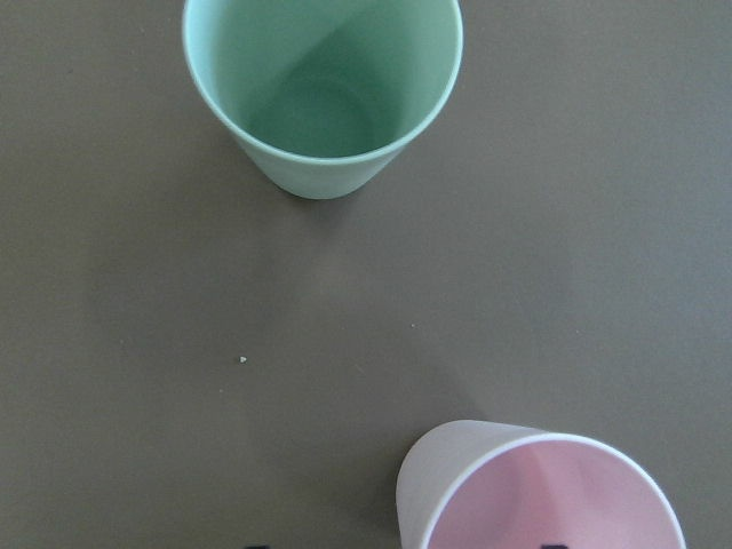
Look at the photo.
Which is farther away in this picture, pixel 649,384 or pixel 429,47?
The more distant is pixel 649,384.

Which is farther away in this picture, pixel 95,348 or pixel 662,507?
The more distant is pixel 95,348.

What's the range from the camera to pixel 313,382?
Depth: 21.8 cm.

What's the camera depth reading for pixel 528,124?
Roughly 24.0 cm.

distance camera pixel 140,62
About 22.2 cm.

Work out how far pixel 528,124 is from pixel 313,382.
About 14.8 cm, straight-line.

